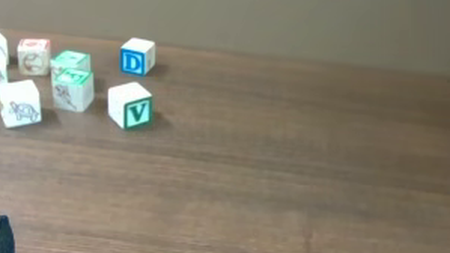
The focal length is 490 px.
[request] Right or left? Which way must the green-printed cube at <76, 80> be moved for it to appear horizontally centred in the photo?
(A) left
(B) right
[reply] (B)
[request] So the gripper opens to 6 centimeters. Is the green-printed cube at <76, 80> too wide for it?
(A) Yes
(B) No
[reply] (B)
